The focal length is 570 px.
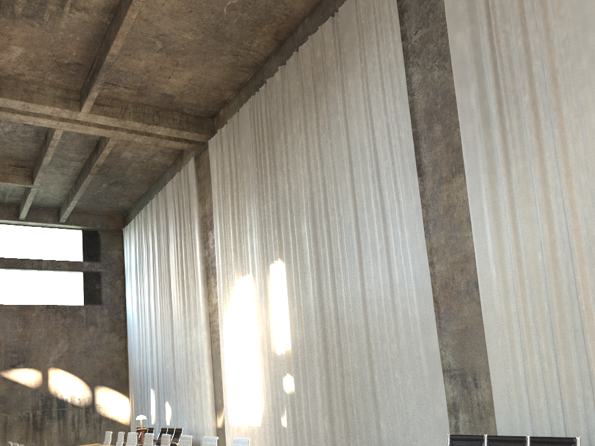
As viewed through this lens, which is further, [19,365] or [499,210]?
[19,365]

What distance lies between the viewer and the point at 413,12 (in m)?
9.96

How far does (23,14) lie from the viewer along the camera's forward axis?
12015 mm

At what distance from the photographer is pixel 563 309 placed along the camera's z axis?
22.5 feet

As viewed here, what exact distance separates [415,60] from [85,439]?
18429 mm

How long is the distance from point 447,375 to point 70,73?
11101 mm

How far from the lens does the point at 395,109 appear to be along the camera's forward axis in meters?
9.83

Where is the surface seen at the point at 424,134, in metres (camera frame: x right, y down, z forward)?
(2.04, -1.38, 9.43)

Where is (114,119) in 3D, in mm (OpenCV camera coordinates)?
(-4706, -2617, 15199)

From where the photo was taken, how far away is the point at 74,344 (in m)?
21.7

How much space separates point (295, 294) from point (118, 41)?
20.5ft

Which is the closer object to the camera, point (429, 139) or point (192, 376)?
point (429, 139)

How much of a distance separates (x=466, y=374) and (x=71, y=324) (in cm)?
1791

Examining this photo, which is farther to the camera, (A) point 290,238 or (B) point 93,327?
(B) point 93,327

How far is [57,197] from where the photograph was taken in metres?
21.5

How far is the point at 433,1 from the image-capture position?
9.60 meters

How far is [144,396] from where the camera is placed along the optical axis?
1995 cm

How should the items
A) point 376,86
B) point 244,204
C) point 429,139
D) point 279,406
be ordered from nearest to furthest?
point 429,139 → point 376,86 → point 279,406 → point 244,204

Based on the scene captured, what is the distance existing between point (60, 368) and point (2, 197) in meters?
6.63

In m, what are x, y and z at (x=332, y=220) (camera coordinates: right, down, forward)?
(0.67, -0.05, 11.05)

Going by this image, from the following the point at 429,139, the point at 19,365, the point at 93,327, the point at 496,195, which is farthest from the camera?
the point at 93,327

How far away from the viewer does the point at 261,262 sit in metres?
13.2

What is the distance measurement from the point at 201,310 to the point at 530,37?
36.9 ft
